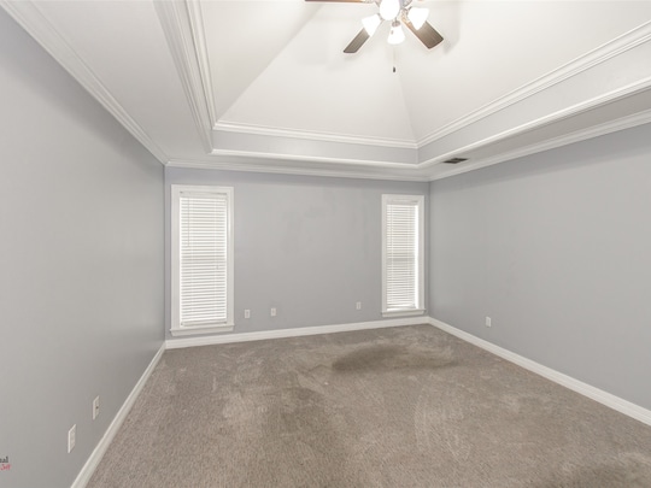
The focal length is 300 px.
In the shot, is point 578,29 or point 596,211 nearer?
point 578,29

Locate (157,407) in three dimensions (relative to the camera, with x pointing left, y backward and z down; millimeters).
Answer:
(1462, -2591, 1425)

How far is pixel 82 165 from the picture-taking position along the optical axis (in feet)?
6.05

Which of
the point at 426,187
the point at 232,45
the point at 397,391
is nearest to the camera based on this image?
the point at 232,45

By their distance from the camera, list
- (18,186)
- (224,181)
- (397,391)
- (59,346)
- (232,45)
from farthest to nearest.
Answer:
(224,181) > (397,391) > (232,45) > (59,346) > (18,186)

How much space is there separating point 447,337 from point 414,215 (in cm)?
202

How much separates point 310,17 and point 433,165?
2463mm

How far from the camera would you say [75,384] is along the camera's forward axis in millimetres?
1747

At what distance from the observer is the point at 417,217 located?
5.07 meters

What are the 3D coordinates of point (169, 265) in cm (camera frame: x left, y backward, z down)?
(206, -394, 29)

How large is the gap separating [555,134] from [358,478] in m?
3.44

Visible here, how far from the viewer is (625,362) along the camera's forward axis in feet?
8.46

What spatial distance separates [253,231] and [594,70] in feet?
12.5

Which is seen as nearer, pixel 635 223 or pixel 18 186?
pixel 18 186

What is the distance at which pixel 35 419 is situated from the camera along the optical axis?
4.65 feet

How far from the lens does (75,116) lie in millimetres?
1777

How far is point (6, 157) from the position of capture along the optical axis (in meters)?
1.25

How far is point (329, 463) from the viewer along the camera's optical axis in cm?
197

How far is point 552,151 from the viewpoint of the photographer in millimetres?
3137

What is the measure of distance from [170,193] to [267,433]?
312 cm

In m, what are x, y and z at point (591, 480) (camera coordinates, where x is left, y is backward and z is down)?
(-1.65, -1.85, 1.47)

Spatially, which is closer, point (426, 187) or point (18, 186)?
point (18, 186)

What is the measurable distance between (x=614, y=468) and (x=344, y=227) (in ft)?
11.7
